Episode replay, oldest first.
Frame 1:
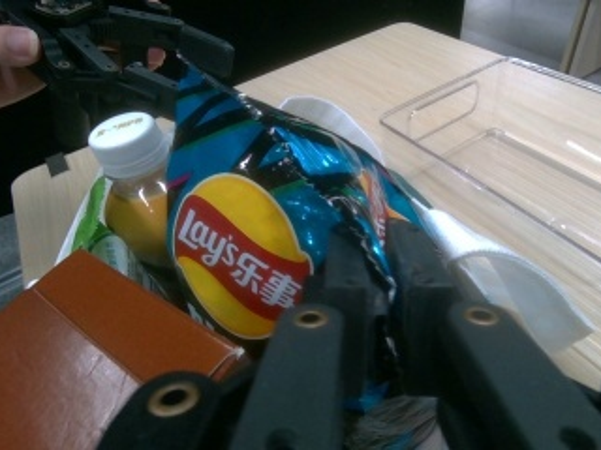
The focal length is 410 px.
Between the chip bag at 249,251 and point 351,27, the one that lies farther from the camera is point 351,27.
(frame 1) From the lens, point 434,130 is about 42 cm away.
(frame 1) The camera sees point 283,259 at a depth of 11 cm.
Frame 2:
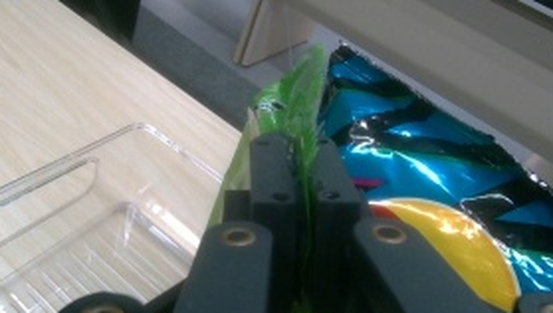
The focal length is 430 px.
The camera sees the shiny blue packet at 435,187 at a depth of 14 cm.
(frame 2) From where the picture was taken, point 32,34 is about 42 cm away.
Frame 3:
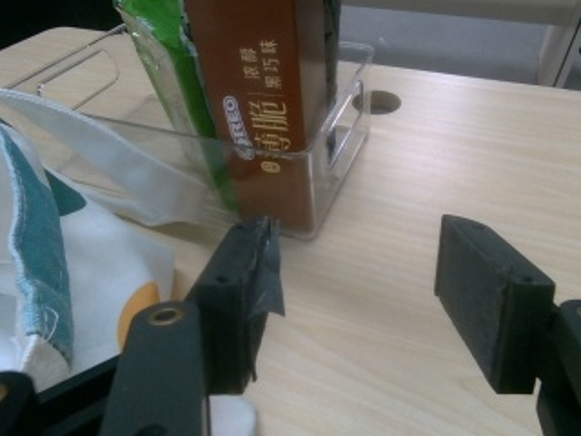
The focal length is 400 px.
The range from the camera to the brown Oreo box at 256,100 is 21 cm.
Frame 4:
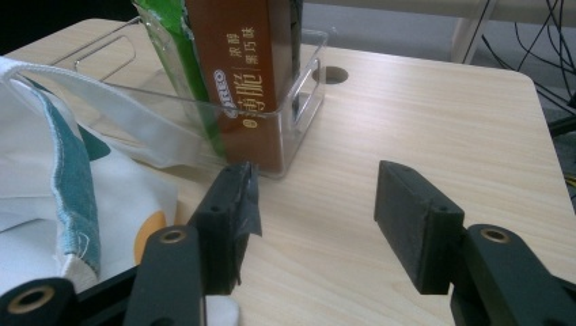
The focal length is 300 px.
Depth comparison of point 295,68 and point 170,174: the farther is point 170,174.
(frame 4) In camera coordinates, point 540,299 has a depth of 5 cm.
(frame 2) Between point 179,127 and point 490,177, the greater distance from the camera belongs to point 179,127.
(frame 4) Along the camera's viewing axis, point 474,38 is 133 cm out.
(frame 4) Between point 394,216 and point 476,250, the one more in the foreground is point 476,250.
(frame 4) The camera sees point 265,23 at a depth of 18 cm.
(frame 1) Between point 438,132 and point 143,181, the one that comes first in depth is point 143,181.
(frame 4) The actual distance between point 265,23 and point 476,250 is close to 16 cm.
